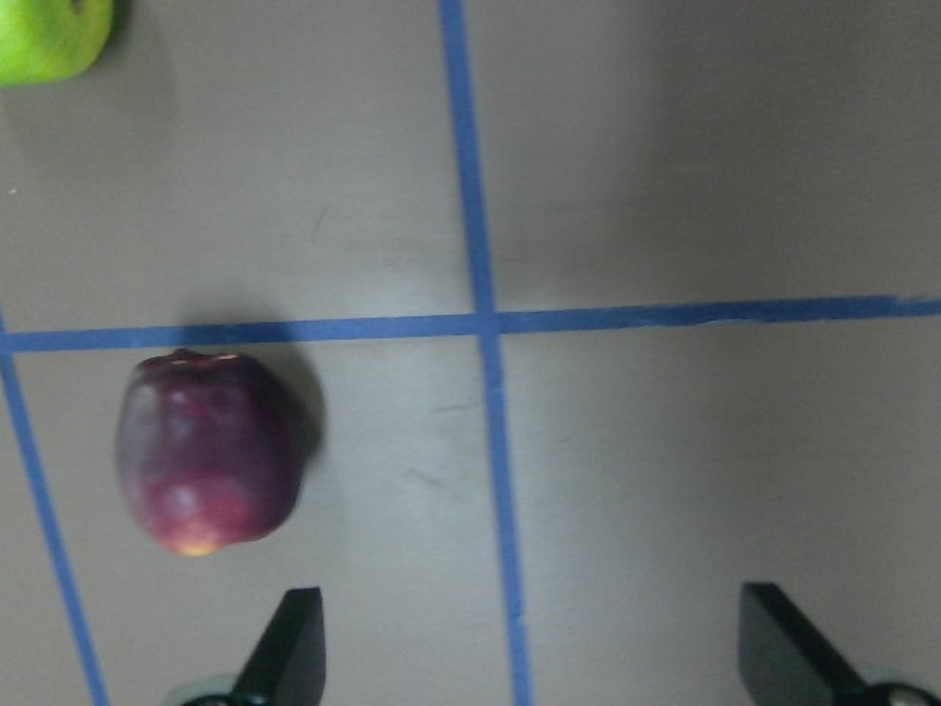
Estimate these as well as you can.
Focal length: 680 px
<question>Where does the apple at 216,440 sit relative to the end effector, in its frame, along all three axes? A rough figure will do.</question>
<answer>left by 5 inches, up by 0 inches, forward by 5 inches</answer>
